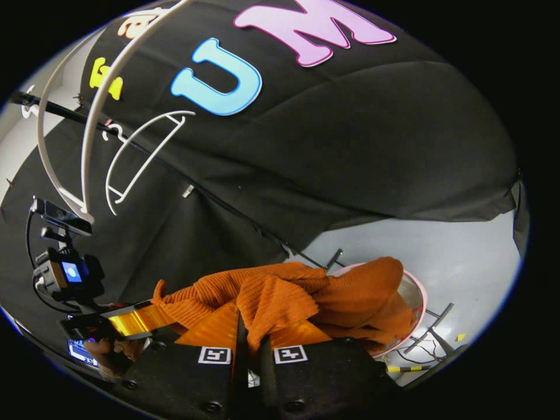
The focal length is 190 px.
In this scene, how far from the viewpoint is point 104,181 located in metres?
0.657

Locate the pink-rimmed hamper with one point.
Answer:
(418, 291)

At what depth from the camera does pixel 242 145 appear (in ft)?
2.191

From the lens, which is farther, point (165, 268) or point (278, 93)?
point (165, 268)

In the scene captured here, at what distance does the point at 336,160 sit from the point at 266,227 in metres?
0.687

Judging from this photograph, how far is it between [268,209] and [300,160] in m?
0.482

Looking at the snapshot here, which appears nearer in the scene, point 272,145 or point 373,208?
point 272,145

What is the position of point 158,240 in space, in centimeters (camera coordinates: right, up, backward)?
(-67.8, -19.3, -87.7)

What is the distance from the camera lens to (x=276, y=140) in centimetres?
62.1

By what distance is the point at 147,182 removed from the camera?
2.467 feet

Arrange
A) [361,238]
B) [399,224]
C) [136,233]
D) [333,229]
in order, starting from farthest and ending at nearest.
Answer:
[333,229]
[361,238]
[399,224]
[136,233]

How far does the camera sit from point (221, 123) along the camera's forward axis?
0.581 metres

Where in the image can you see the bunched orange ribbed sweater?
(282, 300)

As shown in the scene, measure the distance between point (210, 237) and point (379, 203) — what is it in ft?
3.158

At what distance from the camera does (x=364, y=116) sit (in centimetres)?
44.4

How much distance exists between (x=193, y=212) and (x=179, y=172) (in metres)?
0.253

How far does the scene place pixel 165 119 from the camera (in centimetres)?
59.3

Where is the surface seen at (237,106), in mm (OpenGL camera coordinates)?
(-121, 378, -502)

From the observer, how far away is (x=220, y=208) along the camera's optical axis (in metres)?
0.978
